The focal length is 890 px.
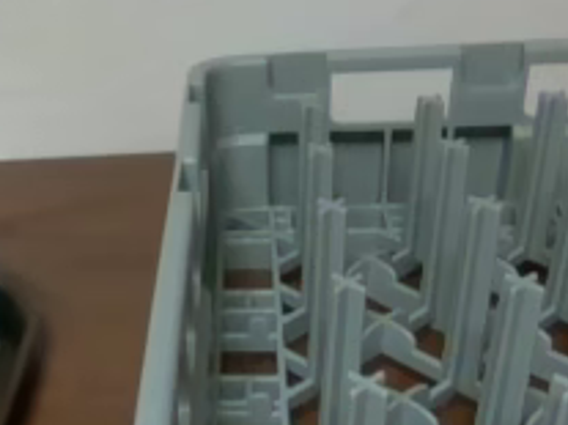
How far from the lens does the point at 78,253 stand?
48.7cm

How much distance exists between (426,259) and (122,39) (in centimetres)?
25.1

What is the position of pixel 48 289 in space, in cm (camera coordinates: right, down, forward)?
(-12.3, 4.0, 45.3)

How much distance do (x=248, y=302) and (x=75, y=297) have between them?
0.09 meters

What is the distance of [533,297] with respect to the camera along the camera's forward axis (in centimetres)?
28.7

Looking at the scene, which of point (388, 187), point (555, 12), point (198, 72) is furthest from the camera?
point (555, 12)

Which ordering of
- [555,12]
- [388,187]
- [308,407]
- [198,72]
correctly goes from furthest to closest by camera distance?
1. [555,12]
2. [388,187]
3. [198,72]
4. [308,407]

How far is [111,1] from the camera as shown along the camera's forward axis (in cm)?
57.0

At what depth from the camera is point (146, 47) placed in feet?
1.92

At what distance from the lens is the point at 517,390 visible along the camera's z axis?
1.002ft

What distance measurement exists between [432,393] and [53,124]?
1.135 ft

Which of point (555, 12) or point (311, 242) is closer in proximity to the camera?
point (311, 242)

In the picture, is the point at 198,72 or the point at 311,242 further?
the point at 198,72

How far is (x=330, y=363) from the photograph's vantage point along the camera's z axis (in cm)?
31.3

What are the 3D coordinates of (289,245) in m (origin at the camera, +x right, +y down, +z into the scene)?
(0.001, 0.017, 0.470)

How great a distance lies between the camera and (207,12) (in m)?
0.58

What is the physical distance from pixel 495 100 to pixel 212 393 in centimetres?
23.3

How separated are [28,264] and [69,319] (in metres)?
0.06

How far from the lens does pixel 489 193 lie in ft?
1.63

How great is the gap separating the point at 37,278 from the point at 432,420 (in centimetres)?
22.5

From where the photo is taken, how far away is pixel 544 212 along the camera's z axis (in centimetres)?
47.8

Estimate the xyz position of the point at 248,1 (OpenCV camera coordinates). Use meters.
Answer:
(-0.025, -0.132, 0.581)
